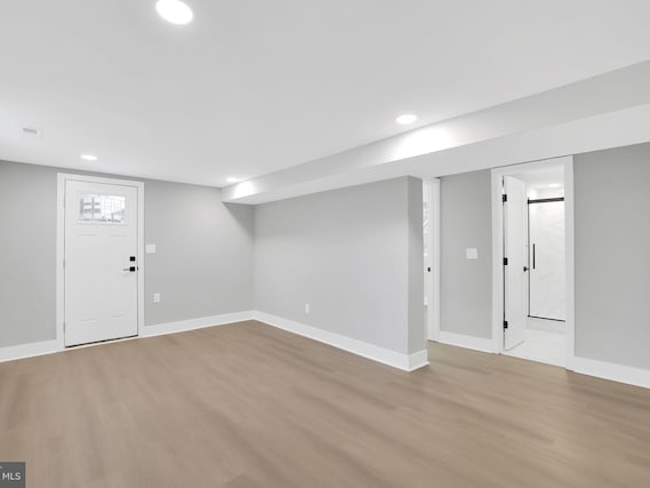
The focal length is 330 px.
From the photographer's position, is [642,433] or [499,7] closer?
[499,7]

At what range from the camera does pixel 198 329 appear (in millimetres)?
5164

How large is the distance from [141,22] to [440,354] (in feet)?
13.5

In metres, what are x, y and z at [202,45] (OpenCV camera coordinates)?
(-0.64, -1.03, 1.67)

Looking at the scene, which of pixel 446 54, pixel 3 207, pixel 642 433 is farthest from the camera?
pixel 3 207

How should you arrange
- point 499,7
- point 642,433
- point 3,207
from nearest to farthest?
point 499,7 < point 642,433 < point 3,207

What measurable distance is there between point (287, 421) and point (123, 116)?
2.71m

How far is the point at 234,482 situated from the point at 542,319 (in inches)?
214

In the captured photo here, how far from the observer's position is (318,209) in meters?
4.82

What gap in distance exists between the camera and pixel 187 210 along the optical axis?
527cm

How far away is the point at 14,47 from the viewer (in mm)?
1639

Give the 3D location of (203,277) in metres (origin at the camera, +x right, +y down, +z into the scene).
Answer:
(-2.05, 0.56, 5.43)

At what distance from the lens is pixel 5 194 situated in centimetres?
374

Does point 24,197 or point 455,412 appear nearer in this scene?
point 455,412

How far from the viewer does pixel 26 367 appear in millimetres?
3487

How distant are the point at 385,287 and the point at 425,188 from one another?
1.75 meters

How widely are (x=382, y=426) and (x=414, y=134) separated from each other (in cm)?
238

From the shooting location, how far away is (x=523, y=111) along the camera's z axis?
2.28m

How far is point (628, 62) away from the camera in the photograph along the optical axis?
1882mm

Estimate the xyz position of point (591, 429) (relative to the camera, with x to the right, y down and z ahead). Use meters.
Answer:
(1.90, 1.32, 2.42)

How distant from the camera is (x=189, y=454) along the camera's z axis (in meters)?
2.06

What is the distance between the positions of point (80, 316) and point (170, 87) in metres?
3.69
